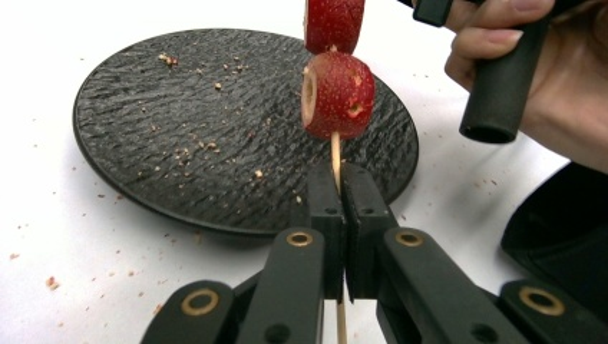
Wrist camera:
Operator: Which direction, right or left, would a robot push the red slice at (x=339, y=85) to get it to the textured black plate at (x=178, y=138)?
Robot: Left
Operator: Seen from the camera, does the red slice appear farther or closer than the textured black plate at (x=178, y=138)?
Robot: Closer
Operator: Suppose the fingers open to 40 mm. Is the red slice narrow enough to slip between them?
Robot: Yes
